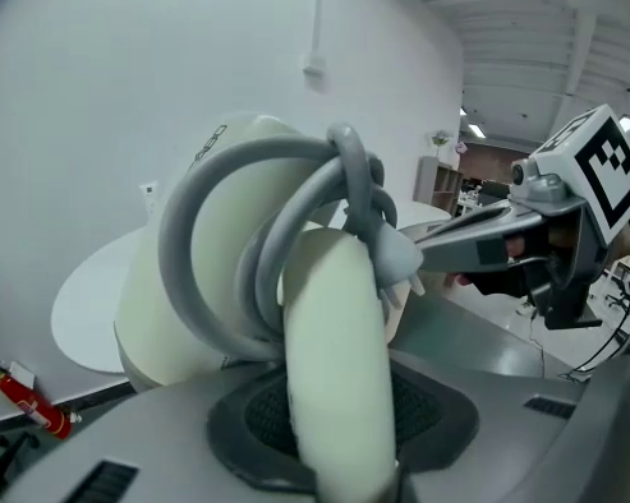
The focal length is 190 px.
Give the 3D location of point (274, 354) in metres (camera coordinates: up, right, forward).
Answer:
(-0.047, -0.020, 0.082)

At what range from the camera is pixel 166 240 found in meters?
0.055

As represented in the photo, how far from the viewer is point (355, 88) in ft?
2.518

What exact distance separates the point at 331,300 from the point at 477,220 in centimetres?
15.4

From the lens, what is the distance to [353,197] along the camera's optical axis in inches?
3.27

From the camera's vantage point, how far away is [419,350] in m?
0.888

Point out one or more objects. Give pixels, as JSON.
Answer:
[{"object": "grey cord", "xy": [354, 181]}]

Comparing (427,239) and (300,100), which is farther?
(300,100)

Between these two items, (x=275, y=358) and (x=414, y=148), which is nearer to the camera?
(x=275, y=358)

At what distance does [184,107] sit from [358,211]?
0.720 m

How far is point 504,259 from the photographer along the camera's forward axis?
9.5cm

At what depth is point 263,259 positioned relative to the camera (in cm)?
7.5

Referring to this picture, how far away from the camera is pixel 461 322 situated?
103.6cm

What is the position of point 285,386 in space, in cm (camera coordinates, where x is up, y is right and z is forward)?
(-5.8, -1.4, 7.4)

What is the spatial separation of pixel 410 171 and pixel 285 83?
102.6 cm

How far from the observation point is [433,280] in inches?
57.82

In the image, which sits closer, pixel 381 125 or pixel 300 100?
pixel 300 100
